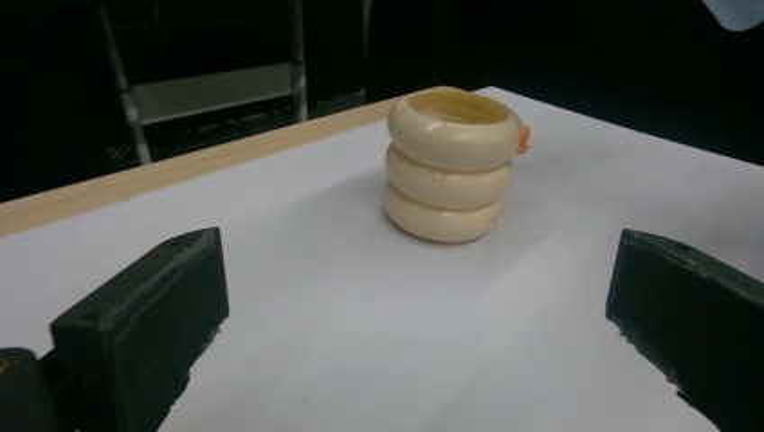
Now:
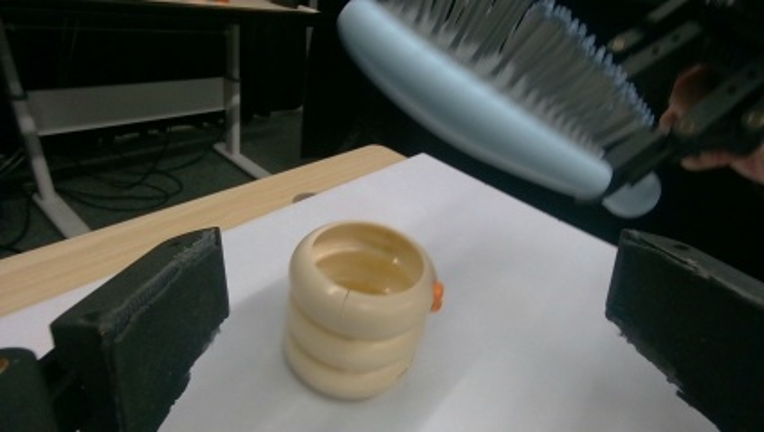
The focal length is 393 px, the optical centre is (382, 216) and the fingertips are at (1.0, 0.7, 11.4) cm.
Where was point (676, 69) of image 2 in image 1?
out of view
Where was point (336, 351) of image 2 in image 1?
[434, 187]
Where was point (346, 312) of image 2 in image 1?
[444, 141]
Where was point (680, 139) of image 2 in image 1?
out of view
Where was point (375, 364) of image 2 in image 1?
[469, 203]
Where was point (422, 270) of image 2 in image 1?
[508, 114]
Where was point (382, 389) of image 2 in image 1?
[475, 235]
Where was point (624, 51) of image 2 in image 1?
out of view
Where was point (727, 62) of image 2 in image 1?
out of view
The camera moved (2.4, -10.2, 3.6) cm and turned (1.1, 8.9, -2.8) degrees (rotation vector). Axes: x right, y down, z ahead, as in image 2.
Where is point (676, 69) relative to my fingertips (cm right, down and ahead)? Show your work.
Same point in image 1: out of view, so can't triangulate
Depth ≈ 19.1 cm
Right of the camera ≈ 14.5 cm
Down from the camera ≈ -7.2 cm
From the fingertips = (right, down, depth) - fingertips = (14.5, -7.2, 19.1) - (1.0, 0.7, 11.4) = (13.5, -7.9, 7.7) cm
Between the fingers? no
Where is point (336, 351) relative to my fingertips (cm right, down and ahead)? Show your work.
Same point in image 1: (434, 187)
Lens distortion: small
With the camera's turn undone = (434, 187) rotated by (-1.1, -8.9, 2.8) degrees = (374, 196)
Parallax in y = 196 - 351 = -155 px
Pixels from centre = 196 - 216 = -20 px
Depth = (focal length × move down - pixels from centre × move ahead) / parallax = (393 × (-10.2) - (-20) × 3.6) / (-155) = (-4008.6 - (-72)) / (-155) = -3936.6 / (-155) = 25.4 cm
Right of the camera = (x - centre x) × depth / focal length = (336 - 382) × 25.4 / 393 = -3.0 cm
Down from the camera = (y - centre y) × depth / focal length = (351 - 216) × 25.4 / 393 = 8.7 cm
From the fingertips = (right, down, depth) - fingertips = (-3.0, 8.7, 25.4) - (1.0, 0.7, 11.4) = (-4.0, 8.0, 14.0) cm
Between the fingers? no
